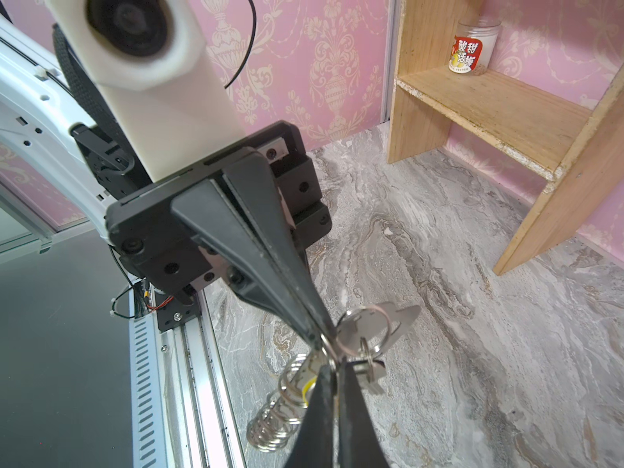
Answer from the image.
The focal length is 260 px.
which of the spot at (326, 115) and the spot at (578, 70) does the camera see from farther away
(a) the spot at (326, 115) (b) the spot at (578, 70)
a
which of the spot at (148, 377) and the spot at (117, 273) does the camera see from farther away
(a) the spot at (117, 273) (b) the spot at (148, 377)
a
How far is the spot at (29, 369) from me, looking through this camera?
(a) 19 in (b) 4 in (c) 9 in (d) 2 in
a
